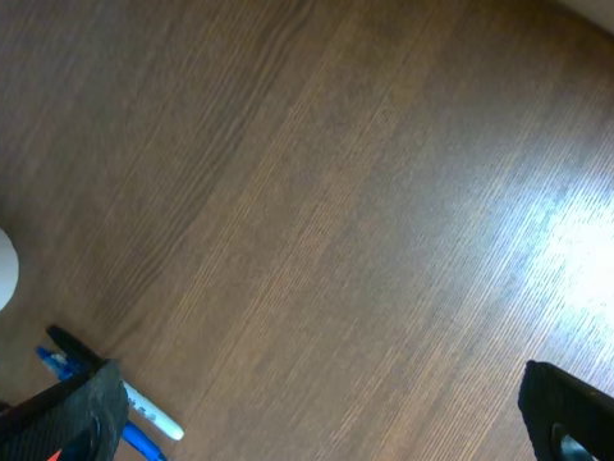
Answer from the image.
Operator: At what distance from the camera does point 571,218 appear? Roughly is fine. Write numbers in words.
Robot: Thirty-one centimetres
Operator: need distance point 477,424 to point 380,92
Roughly is fine. Write numbers in words.
Robot: Twenty-seven centimetres
Operator: How far is point 479,241 from point 99,44? Roughly is fine. Write numbers in words.
Robot: Thirty-four centimetres
Operator: At what distance from the camera does point 477,424 appear? Roughly is fine. Write numbers in words.
Robot: Thirty-three centimetres
Operator: Tell me the distance from the camera to point 479,241. Roughly is fine. Write numbers in words.
Robot: Thirty-two centimetres
